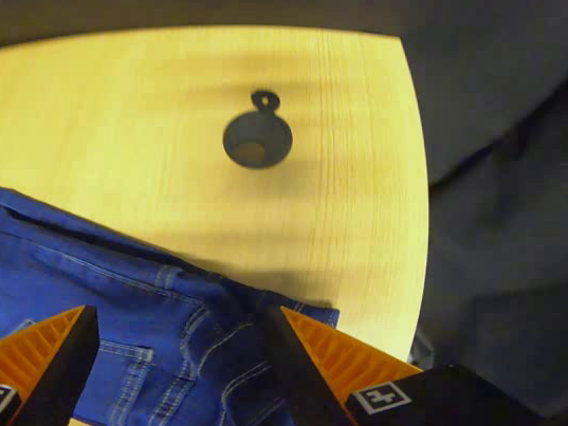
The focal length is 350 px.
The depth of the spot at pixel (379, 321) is 0.23 m.
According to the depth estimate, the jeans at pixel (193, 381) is 0.20 m from the camera.
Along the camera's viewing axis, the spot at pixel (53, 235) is 0.23 m out.
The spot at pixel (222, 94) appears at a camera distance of 0.29 m.
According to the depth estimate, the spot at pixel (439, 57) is 0.33 m from the camera.
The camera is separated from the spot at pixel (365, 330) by 0.23 m.
